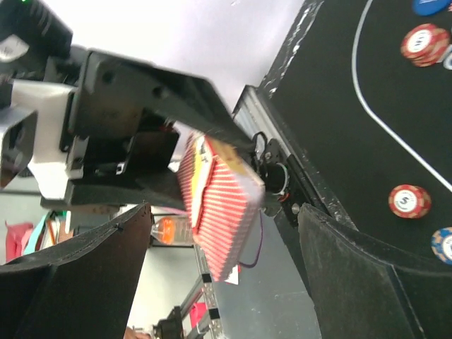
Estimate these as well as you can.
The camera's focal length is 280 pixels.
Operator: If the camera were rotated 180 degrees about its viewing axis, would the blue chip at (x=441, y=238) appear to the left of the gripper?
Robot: Yes.
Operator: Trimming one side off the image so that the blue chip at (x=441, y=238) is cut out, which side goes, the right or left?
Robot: Right.
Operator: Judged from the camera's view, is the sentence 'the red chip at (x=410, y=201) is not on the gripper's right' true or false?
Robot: False.
